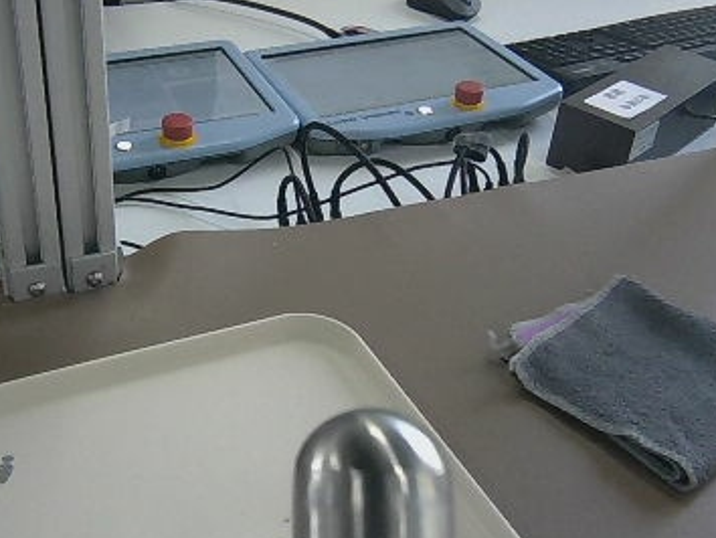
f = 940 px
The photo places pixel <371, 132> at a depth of 91 centimetres.
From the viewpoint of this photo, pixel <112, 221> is 53 centimetres away.
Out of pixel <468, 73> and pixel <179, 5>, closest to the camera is pixel <468, 73>.
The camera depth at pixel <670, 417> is 49 centimetres.
